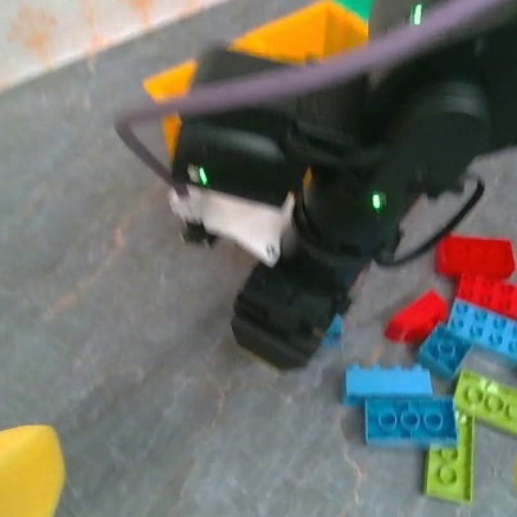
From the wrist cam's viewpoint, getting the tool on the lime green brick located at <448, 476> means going down.
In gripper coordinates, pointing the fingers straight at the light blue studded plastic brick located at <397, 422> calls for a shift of 8.0 centimeters right and 19.4 centimeters down.
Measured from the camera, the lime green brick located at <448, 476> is 36.0 centimeters away.
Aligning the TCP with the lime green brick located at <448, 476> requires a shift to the right.
